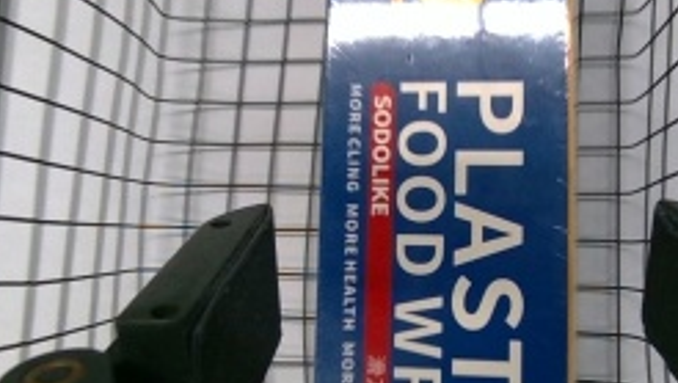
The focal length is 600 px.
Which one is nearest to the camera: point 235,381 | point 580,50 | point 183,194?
point 235,381

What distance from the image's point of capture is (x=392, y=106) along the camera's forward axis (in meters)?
0.122

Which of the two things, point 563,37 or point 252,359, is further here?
point 563,37

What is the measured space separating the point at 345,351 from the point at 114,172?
12.0cm

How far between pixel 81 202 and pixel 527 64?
6.05 inches

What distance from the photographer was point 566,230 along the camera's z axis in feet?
0.367

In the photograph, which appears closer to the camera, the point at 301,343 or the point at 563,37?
the point at 563,37

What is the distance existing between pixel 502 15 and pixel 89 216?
0.490 ft

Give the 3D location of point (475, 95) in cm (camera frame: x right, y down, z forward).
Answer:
(2.8, -1.9, 11.9)

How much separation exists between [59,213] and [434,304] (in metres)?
0.144

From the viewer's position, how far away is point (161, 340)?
6.6cm

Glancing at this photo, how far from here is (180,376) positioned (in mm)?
68

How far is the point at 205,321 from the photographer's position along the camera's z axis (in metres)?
0.070

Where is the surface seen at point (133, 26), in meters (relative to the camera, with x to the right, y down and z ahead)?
(-0.067, -0.055, 0.210)

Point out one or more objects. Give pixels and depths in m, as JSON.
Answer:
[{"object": "food wrap box", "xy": [447, 216], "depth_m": 0.117}]

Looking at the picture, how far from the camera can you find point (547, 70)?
0.116 metres

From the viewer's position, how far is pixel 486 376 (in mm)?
113

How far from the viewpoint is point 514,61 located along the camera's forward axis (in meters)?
0.118
